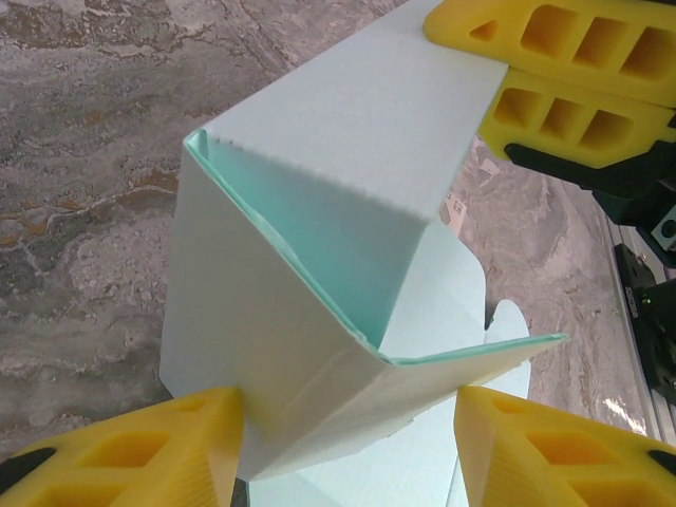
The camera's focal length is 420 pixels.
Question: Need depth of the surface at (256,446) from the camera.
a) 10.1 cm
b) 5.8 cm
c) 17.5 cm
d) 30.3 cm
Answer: a

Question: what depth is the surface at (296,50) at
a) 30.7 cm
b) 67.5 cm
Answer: a

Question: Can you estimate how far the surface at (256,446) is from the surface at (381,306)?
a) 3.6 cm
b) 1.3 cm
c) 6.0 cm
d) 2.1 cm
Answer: c

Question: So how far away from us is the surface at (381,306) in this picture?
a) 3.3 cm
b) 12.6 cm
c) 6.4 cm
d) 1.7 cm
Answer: c

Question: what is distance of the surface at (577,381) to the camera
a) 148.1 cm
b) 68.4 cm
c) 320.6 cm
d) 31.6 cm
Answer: d

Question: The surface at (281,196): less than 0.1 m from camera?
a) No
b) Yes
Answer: b

